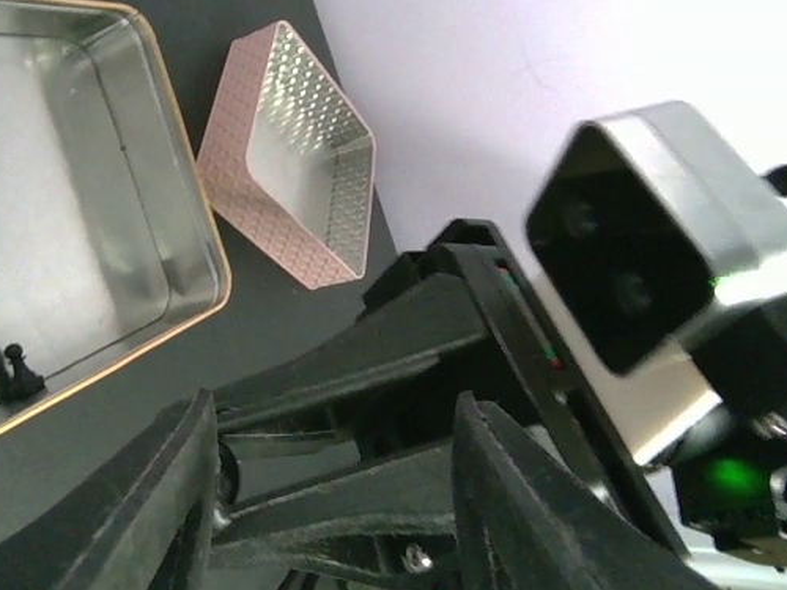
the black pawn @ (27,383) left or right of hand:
left
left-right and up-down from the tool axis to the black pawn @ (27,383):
left 15 cm, down 12 cm
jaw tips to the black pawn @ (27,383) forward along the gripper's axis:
15 cm
